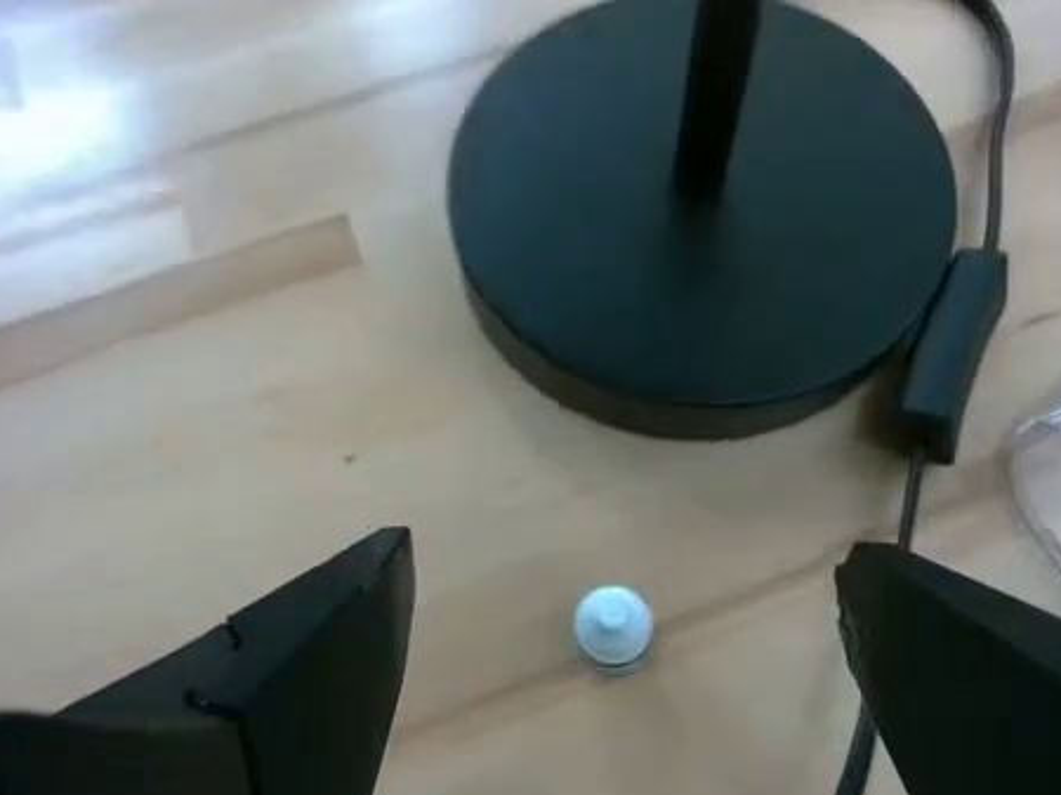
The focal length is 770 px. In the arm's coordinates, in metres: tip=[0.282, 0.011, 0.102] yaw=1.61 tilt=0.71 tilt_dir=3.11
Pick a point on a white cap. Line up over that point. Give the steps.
White cap: pixel (614, 616)
Where the gripper would land: (589, 626)
Offset right in the image ≈ 0.006 m
Offset up in the image ≈ 0.002 m
Image right, in the arm's axes = (cos(yaw), sin(yaw)) = (cos(1.61), sin(1.61)) = (-0.039, 0.999)
Image up, in the arm's axes = (-sin(yaw), cos(yaw)) = (-0.999, -0.039)
Move = offset right × image right + offset up × image up = 0.006 × (-0.039, 0.999) + 0.002 × (-0.999, -0.039) = (-0.002, 0.006) m
Target = tip + move = (0.282, 0.011) + (-0.002, 0.006) = (0.280, 0.017) m
Distance to move = √((-0.002)² + 0.006²) = 0.006 m
Already lined up (within 0.02 m)? 0.006 < 0.02, so yes
